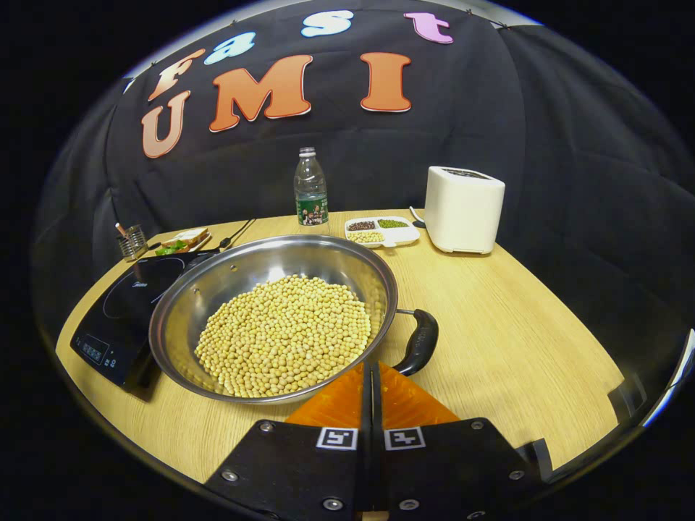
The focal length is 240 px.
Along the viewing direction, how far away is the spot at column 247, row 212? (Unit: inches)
Relative to the camera, the spot at column 247, row 212 sits at a depth of 29.0 in.

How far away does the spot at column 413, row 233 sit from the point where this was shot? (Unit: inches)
The camera sees the spot at column 413, row 233 at a depth of 18.6 in.

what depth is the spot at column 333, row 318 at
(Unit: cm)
Seen from the camera, the spot at column 333, row 318 lies at a depth of 25.6 cm.

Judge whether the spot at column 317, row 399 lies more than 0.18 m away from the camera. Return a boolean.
false

